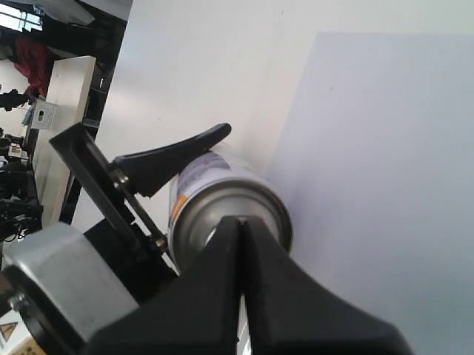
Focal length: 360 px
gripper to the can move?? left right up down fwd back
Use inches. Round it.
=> 0 left, 1 up, 1 forward
